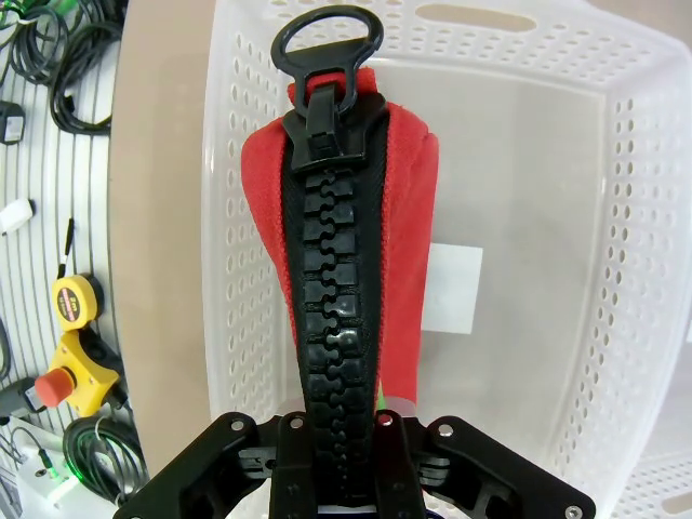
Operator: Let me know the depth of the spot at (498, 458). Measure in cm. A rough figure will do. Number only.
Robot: 9
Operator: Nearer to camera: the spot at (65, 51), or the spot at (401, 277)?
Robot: spot at (401, 277)
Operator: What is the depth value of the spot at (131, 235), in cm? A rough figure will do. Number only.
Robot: 23
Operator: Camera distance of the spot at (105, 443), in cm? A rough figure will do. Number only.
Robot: 42
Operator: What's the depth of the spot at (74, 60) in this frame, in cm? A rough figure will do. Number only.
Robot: 33
